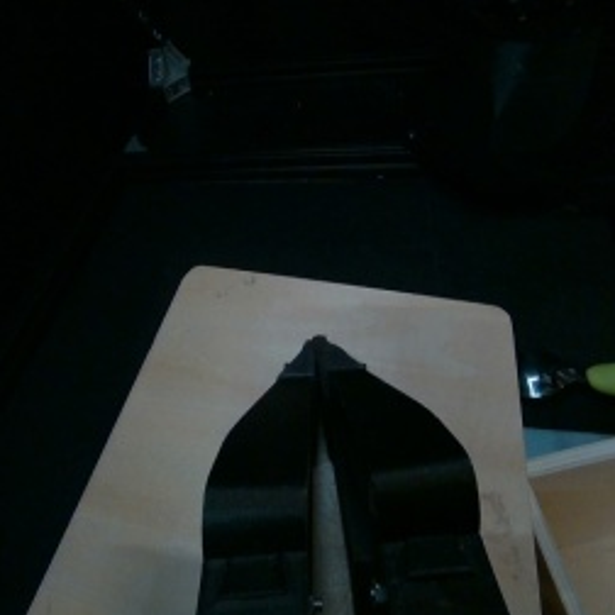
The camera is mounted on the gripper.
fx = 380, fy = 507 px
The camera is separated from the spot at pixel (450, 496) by 7 centimeters.
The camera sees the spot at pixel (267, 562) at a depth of 7 centimeters.
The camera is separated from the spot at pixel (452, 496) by 7 centimeters.
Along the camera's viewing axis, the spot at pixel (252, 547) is 7 centimeters out.
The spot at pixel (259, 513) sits 7 centimeters from the camera.
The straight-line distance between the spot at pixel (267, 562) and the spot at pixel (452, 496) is 4 centimeters.
